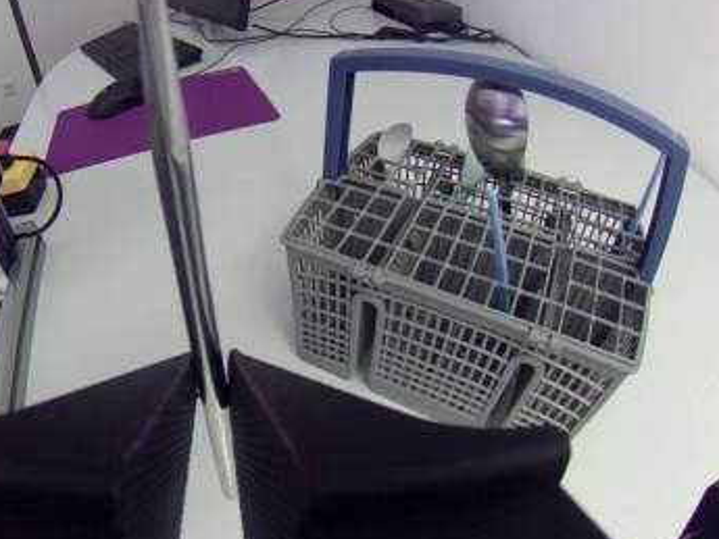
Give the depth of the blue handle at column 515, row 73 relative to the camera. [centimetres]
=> 22 centimetres.
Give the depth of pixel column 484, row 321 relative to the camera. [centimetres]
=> 24 centimetres.
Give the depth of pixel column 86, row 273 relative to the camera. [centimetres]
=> 41 centimetres.
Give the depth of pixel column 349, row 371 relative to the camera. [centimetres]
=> 34 centimetres.
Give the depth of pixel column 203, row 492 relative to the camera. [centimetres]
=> 27 centimetres.
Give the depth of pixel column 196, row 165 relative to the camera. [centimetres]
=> 55 centimetres.
